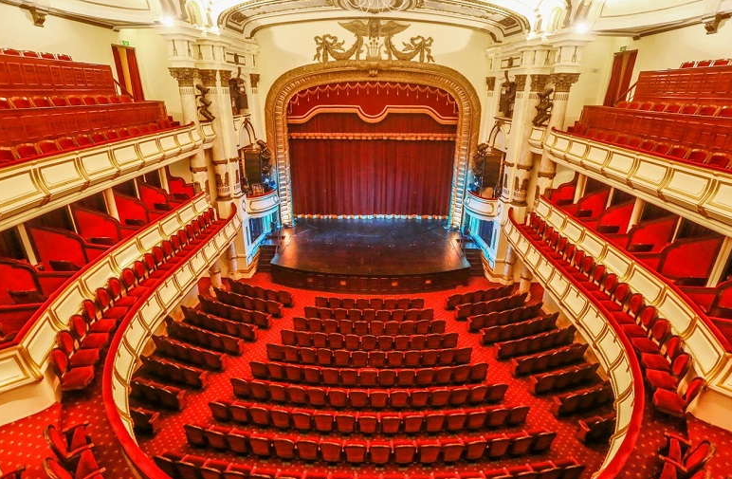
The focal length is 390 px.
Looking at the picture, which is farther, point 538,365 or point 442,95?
point 442,95

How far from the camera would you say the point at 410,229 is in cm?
1302

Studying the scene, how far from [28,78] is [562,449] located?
10.2 metres

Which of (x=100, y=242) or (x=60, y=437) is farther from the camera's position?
(x=100, y=242)

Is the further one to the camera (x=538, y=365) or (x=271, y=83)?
(x=271, y=83)

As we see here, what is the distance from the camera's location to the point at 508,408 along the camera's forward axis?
5.32 metres

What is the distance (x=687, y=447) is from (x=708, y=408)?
565 millimetres

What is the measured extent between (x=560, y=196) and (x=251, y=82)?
887 cm

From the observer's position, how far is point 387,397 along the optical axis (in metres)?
5.75

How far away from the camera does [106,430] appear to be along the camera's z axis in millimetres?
4007

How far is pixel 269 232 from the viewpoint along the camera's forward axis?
12594mm

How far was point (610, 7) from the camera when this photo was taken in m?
7.46

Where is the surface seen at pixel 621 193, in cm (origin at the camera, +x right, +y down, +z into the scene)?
(549, -100, 847)

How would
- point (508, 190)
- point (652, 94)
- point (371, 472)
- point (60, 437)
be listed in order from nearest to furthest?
point (60, 437) < point (371, 472) < point (652, 94) < point (508, 190)

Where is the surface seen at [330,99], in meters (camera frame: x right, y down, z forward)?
(-1.10, -4.34, 12.22)

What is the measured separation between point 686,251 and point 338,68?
944 centimetres

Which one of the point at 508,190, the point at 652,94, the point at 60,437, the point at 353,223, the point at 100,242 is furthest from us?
the point at 353,223

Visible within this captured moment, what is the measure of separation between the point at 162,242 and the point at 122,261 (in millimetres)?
1146

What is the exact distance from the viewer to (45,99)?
22.2 feet

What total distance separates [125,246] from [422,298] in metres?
6.52

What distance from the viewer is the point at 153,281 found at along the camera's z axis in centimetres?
634

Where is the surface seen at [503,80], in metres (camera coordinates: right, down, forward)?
(3.82, -4.44, 11.03)

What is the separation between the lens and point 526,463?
16.1 feet
